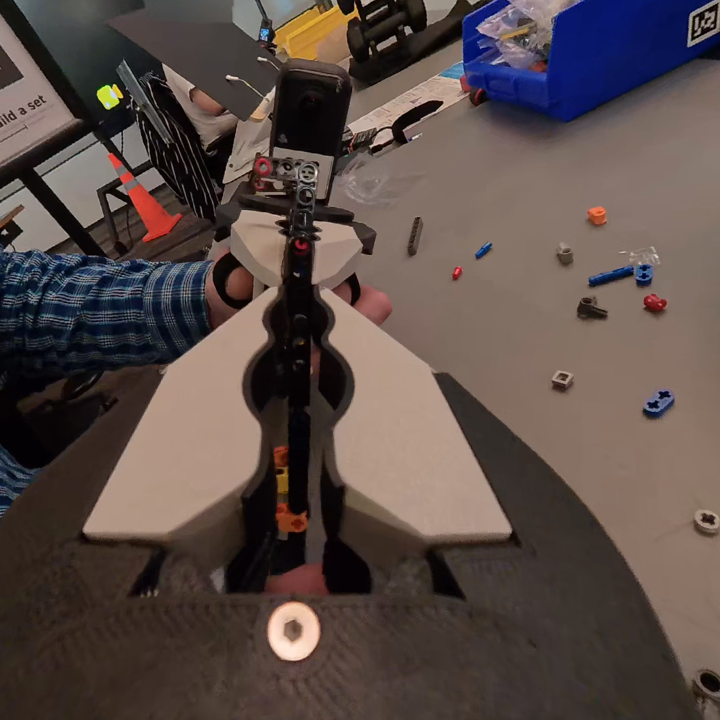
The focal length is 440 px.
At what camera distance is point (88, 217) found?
408.1cm

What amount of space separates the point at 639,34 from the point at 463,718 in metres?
0.556

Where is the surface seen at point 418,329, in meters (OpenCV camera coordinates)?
(0.039, -0.024, 0.330)

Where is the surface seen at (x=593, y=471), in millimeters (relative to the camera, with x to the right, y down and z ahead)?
(102, 49, 220)

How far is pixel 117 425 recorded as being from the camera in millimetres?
76

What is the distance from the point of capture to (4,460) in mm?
264

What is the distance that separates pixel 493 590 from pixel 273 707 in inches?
1.23

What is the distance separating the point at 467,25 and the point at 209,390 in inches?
25.68

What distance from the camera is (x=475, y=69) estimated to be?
0.555 m

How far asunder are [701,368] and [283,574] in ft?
0.716

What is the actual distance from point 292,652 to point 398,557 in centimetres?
2.3

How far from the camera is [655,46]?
43.3 centimetres

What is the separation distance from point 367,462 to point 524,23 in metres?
0.606

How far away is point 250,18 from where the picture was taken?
3931 mm

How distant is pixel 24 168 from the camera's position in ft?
1.695

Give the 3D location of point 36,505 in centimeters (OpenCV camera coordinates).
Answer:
(-5.0, 2.2, 6.2)

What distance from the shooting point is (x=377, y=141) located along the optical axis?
71.3 cm

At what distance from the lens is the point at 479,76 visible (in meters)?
0.545
